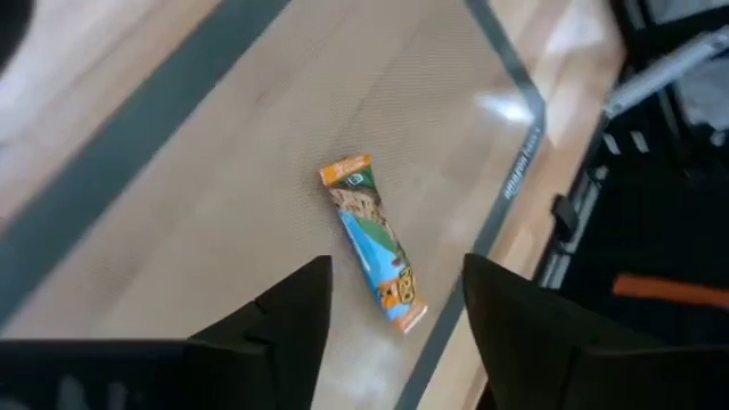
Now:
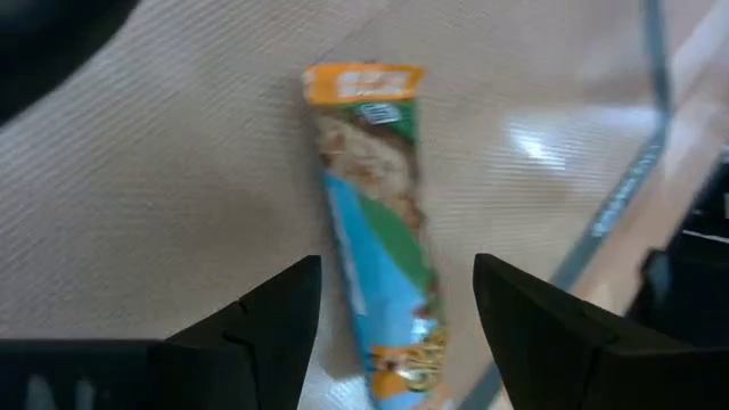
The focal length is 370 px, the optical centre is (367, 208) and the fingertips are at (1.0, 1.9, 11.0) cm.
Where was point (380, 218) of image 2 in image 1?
[366, 225]
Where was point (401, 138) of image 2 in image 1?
[367, 187]
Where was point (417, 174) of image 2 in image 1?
[378, 201]
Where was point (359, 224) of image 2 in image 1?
[357, 229]
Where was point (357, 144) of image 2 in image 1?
[349, 196]
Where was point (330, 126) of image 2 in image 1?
[336, 192]
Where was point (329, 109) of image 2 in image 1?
[334, 184]
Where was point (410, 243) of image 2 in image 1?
[383, 232]
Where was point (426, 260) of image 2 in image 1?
[392, 237]
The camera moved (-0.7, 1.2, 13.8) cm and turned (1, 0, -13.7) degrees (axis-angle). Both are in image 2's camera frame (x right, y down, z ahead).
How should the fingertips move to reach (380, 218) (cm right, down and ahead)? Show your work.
In image 1: (366, 225)
Lens distortion: small, but the point shifts too little to triangulate reliably
Depth: about 11.1 cm
Right of the camera = (x - centre x) * depth / focal length = (380 - 367) * 11.1 / 370 = 0.4 cm
Down from the camera = (y - centre y) * depth / focal length = (218 - 208) * 11.1 / 370 = 0.3 cm
From the fingertips = (right, down, depth) - fingertips = (0.4, 0.3, 11.1) - (1.0, 1.9, 11.0) = (-0.6, -1.6, 0.1) cm
Between the fingers? maybe
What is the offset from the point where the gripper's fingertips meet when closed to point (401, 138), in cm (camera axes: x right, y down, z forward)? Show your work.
In image 1: (367, 187)
Lens distortion: small
Without the rotation = (367, 187) rotated by (-1, 0, 13.7) degrees = (371, 194)
Shift in y = 194 - 138 = 56 px
Pixels from centre = 194 - 208 = -14 px
Depth = (focal length * move down - pixels from centre * move ahead) / shift = (370 * 1.2 - (-14) * 13.8) / 56 = (444 - (-193.2)) / 56 = 637.2 / 56 = 11.4 cm
Right of the camera = (x - centre x) * depth / focal length = (401 - 367) * 11.4 / 370 = 1.0 cm
Down from the camera = (y - centre y) * depth / focal length = (138 - 208) * 11.4 / 370 = -2.2 cm
From the fingertips = (right, down, depth) - fingertips = (1.0, -2.2, 11.4) - (1.0, 1.9, 11.0) = (0.0, -4.1, 0.4) cm
Between the fingers? no
